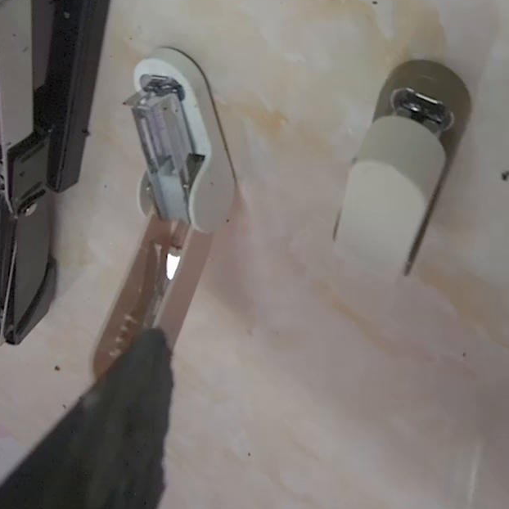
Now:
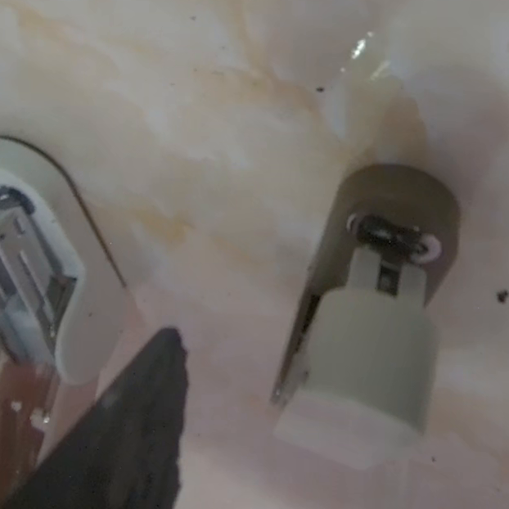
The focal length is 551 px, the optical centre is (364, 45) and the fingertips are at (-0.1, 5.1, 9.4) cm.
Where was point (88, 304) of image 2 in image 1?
[211, 175]
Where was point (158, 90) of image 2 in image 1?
[271, 7]
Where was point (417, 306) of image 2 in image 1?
[438, 168]
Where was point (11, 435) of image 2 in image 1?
[155, 265]
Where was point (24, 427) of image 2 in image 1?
[163, 260]
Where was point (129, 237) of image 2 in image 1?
[241, 131]
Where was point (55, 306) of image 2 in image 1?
[190, 171]
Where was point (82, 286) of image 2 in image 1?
[208, 162]
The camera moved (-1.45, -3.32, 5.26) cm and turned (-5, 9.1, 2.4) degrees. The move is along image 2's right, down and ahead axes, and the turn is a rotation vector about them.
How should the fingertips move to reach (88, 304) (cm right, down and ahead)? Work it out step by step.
In image 1: (211, 175)
Lens distortion: small
Without the rotation = (211, 175) rotated by (5, -9.1, -2.4) degrees = (120, 139)
Disparity in y = 139 - 304 = -165 px
Pixels from centre = 139 - 45 = 94 px
Depth = (focal length × move down - pixels from centre × move ahead) / disparity = (551 × (-3.32) - 94 × 5.26) / (-165) = (-1829.32 - 494.44) / (-165) = -2323.76 / (-165) = 14.1 cm
Right of the camera ≈ -7.0 cm
Down from the camera ≈ 6.2 cm
Offset = (right, down, depth) - fingertips = (-7.0, 6.2, 14.1) - (-0.1, 5.1, 9.4) = (-6.9, 1.1, 4.7) cm
Between the fingers? no
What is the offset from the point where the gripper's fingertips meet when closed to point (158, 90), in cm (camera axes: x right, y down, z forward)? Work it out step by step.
In image 1: (271, 7)
Lens distortion: small
Without the rotation = (271, 7) rotated by (5, -9.1, -2.4) degrees = (174, -38)
Disparity in y = -38 - 90 = -128 px
Pixels from centre = -38 - 45 = -83 px
Depth = (focal length × move down - pixels from centre × move ahead) / disparity = (551 × (-3.32) - (-83) × 5.26) / (-128) = (-1829.32 - (-436.58)) / (-128) = -1392.74 / (-128) = 10.9 cm
Right of the camera = (x - centre x) × depth / focal length = (158 - 364) × 10.9 / 551 = -4.1 cm
Down from the camera = (y - centre y) × depth / focal length = (90 - 45) × 10.9 / 551 = 0.9 cm
Offset = (right, down, depth) - fingertips = (-4.1, 0.9, 10.9) - (-0.1, 5.1, 9.4) = (-4.0, -4.2, 1.5) cm
Between the fingers? no
